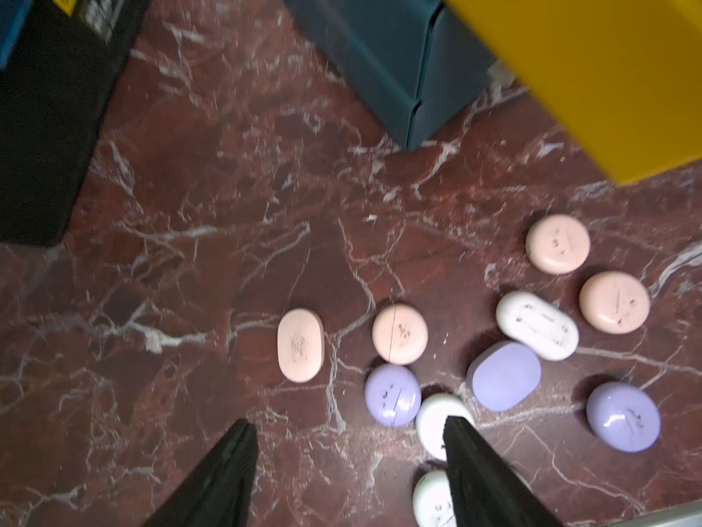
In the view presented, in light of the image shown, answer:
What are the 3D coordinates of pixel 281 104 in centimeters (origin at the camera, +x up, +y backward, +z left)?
(16.0, -31.6, 7.5)

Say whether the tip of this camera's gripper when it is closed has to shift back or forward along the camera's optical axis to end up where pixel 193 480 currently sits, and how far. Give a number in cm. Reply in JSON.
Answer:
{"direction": "back", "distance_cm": 2.8}

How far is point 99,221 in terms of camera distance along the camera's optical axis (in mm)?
322

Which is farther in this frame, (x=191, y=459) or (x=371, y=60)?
(x=191, y=459)

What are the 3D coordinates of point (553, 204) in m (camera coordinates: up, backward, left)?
(0.052, -0.280, -0.192)

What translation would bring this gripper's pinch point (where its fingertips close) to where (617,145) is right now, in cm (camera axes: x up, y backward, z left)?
(9.5, -2.5, -11.0)

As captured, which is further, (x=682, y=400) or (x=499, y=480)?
(x=682, y=400)

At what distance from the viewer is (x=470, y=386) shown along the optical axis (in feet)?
0.837

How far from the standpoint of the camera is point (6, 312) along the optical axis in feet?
1.055

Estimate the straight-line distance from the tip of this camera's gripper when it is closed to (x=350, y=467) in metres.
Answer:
0.218

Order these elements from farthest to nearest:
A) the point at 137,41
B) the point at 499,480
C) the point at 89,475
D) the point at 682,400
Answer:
the point at 137,41 > the point at 89,475 > the point at 682,400 > the point at 499,480

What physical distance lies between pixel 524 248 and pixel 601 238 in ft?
0.226

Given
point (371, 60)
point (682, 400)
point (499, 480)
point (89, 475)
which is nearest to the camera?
point (499, 480)

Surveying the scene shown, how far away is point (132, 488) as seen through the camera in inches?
11.37

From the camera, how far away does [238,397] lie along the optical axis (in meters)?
0.289

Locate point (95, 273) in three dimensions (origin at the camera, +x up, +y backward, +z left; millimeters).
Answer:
(-10, -316, 275)

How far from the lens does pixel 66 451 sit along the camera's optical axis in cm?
29.9

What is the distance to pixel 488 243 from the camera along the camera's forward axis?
28.2 cm

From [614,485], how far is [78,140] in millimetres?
595

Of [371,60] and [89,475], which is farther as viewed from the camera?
[89,475]

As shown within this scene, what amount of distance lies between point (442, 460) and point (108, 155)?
457 mm

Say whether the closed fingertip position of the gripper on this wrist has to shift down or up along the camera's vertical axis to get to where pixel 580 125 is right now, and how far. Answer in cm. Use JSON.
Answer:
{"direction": "up", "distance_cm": 10.6}

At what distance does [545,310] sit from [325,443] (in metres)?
0.225

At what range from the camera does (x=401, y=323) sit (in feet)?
0.856

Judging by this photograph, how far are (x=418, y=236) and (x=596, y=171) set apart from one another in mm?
176

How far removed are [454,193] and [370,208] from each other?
0.083m

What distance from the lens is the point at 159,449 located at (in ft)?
0.953
